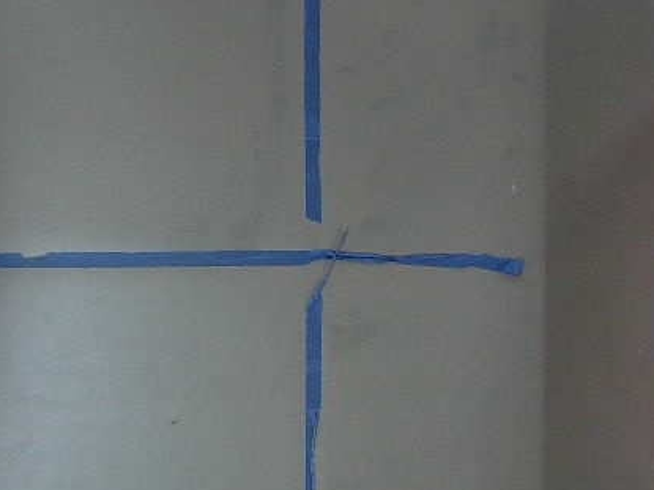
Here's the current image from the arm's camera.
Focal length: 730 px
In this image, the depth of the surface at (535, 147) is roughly 47.6 cm.
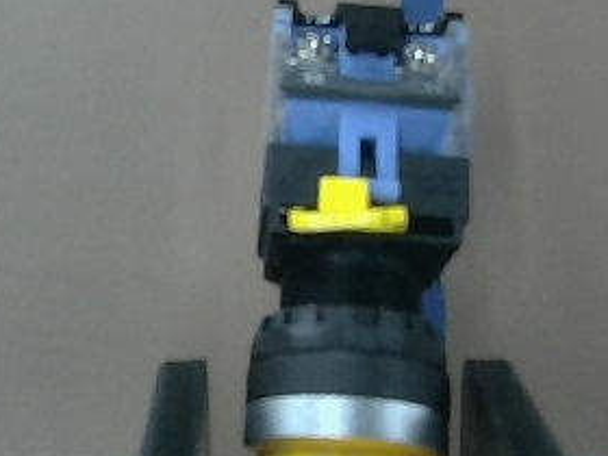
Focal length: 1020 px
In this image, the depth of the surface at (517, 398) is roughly 14.4 cm.
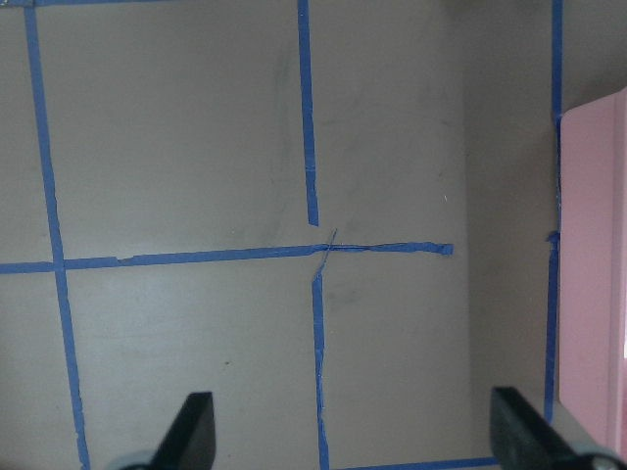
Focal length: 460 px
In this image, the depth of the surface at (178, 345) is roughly 44.7 cm.
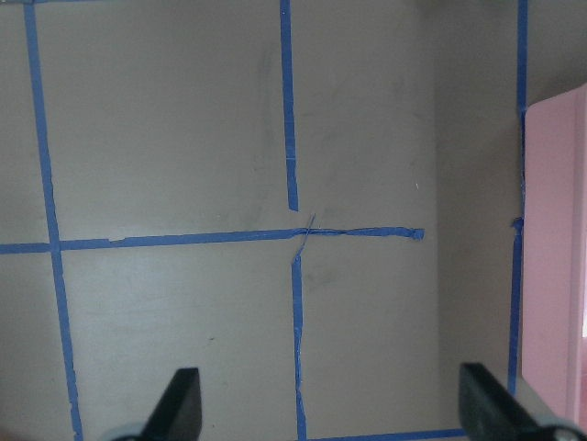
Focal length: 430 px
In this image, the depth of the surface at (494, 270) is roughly 45.4 cm.
